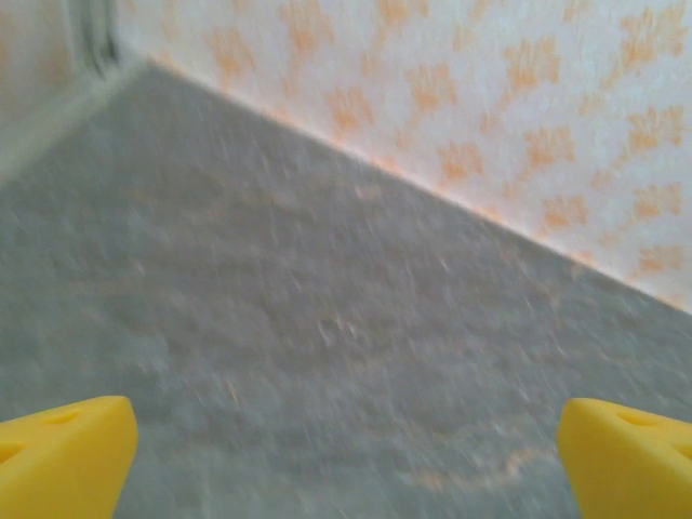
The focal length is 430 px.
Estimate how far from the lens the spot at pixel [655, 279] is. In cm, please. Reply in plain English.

54.9 centimetres.

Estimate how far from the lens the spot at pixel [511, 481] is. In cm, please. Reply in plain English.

32.5 centimetres.

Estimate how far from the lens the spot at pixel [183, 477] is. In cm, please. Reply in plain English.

25.4 centimetres.

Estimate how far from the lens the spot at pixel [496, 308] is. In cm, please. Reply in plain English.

42.8 centimetres.

